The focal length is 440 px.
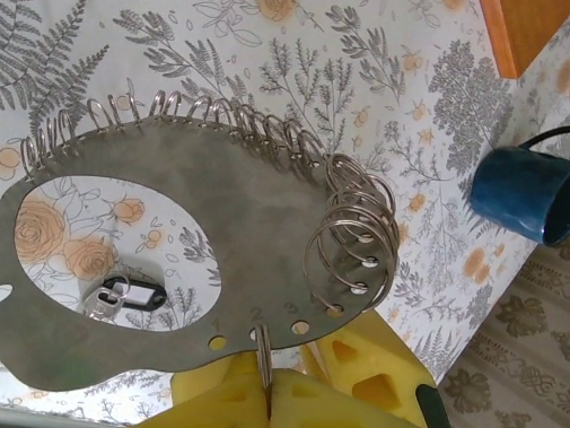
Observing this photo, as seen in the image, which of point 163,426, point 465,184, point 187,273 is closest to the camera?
point 163,426

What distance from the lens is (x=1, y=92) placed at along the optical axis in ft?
0.69

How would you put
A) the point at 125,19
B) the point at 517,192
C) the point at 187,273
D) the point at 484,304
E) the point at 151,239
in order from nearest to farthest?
the point at 125,19 → the point at 151,239 → the point at 187,273 → the point at 517,192 → the point at 484,304

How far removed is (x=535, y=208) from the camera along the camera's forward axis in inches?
16.91

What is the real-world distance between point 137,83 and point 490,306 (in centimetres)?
58.9

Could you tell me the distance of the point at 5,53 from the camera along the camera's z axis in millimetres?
204

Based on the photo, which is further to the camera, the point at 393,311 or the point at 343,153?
the point at 393,311

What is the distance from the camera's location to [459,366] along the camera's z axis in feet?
2.27

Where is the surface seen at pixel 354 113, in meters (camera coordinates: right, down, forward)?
(0.054, -0.079, 0.352)

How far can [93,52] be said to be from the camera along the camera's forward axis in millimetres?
227

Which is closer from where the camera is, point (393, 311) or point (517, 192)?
point (517, 192)

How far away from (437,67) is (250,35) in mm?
190

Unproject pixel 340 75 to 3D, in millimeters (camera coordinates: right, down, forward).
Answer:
(40, -102, 329)

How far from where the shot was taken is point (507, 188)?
454 millimetres

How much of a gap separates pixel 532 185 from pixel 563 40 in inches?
7.02

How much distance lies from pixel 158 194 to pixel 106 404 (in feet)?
0.54

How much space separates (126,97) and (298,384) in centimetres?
21.2

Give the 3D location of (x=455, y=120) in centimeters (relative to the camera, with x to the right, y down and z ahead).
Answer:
(16.2, -8.9, 43.1)

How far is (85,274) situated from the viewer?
0.877 ft

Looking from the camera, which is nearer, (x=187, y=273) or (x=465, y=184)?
(x=187, y=273)

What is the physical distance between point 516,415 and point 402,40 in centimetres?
54.6

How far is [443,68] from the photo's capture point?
393 mm

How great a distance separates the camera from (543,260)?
2.292ft
